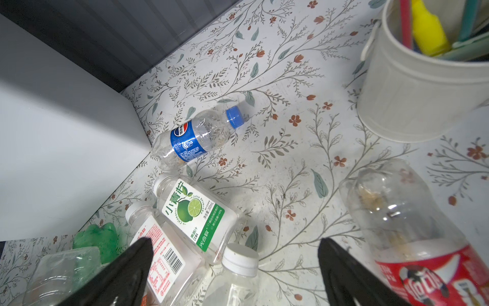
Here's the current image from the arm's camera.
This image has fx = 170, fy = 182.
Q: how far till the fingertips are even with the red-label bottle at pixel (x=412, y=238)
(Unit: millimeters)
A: 21 millimeters
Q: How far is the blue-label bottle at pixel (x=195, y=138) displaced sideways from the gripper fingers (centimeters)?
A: 5.7 centimeters left
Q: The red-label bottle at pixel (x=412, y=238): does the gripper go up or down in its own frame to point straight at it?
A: down
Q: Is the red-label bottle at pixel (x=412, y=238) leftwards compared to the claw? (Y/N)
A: N
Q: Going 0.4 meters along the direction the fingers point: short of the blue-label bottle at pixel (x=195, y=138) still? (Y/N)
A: N
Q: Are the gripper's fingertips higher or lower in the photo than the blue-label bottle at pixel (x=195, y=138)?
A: lower
